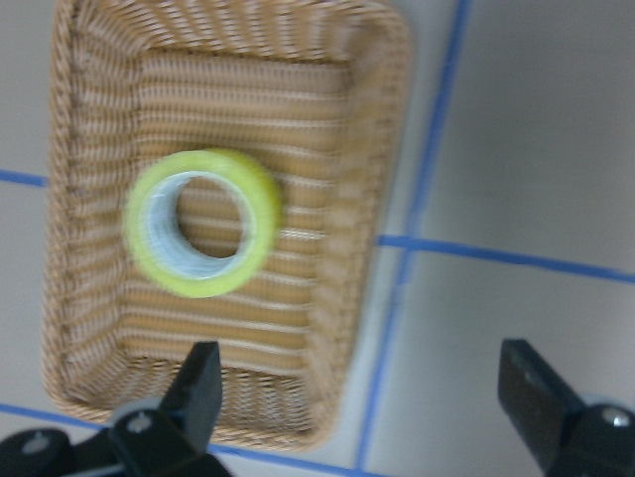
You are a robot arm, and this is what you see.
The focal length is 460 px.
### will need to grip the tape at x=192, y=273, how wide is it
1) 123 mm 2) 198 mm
1) 123 mm

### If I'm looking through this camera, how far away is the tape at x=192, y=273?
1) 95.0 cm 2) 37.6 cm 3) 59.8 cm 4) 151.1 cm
2) 37.6 cm

